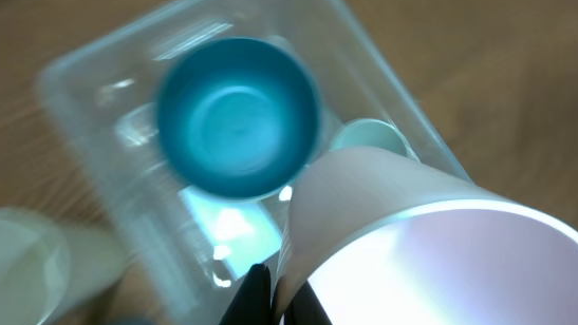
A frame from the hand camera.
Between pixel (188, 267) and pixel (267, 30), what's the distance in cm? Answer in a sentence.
Measured in 3D, the distance from pixel (188, 267) to pixel (267, 30) is 31.5 cm.

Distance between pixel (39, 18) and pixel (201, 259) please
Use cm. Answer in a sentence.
A string stretched from pixel (39, 18) to pixel (201, 259) would measure 37.4 cm.

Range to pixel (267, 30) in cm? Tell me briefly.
Pixel (267, 30) sits 45.1 cm from the camera.

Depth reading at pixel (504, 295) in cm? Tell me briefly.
The camera depth at pixel (504, 295) is 12.0 cm.

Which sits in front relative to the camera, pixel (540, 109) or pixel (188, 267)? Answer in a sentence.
From the camera's viewpoint, the closer of pixel (540, 109) and pixel (188, 267) is pixel (188, 267).

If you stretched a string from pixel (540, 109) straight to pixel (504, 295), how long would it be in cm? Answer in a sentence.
The direct distance between pixel (540, 109) and pixel (504, 295) works out to 47.4 cm.

